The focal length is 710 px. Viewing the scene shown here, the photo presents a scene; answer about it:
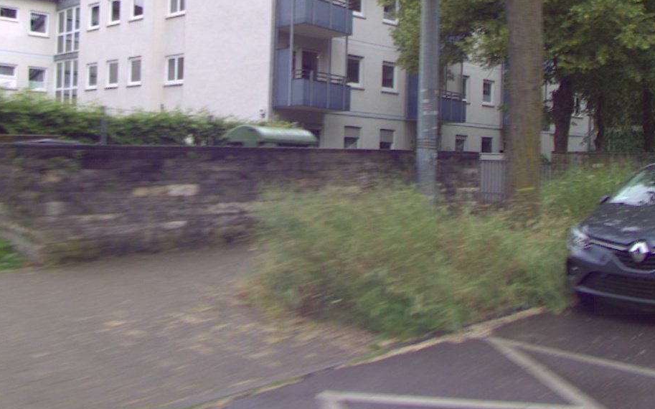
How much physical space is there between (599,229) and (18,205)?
21.1ft

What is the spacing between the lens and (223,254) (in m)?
9.04

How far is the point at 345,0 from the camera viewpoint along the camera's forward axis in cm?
2581

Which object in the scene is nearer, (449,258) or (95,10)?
(449,258)

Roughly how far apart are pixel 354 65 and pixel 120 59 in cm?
1040

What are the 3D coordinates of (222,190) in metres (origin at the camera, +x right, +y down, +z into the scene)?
(-1.48, -0.18, 9.85)

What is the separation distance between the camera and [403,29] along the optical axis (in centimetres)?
2082

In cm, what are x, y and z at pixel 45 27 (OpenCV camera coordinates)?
(-1454, -873, 3469)

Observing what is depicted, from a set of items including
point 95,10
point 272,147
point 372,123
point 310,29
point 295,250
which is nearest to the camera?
point 295,250

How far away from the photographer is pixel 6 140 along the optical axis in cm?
953

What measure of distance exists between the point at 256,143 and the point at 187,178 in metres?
2.03

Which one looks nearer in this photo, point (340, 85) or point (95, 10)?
point (340, 85)

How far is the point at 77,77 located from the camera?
3309 centimetres

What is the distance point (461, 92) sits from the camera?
107ft

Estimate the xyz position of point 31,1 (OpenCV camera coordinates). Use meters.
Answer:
(-14.99, -9.89, 33.88)

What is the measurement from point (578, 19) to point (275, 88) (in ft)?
35.3

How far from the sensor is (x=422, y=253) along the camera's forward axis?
727 centimetres

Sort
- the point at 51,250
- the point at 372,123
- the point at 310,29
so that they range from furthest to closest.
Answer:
1. the point at 372,123
2. the point at 310,29
3. the point at 51,250

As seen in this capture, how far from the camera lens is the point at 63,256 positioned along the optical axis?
812 centimetres

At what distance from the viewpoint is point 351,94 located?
2823cm

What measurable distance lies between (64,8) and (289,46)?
16150 millimetres

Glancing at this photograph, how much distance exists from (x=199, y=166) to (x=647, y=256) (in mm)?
5318

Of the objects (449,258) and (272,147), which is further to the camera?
(272,147)
